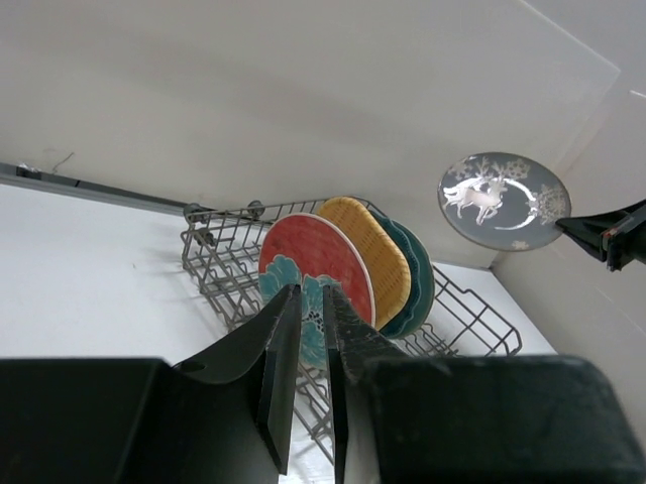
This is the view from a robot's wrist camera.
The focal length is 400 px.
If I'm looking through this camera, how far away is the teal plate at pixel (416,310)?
56.0 centimeters
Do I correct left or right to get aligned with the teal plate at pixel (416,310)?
right
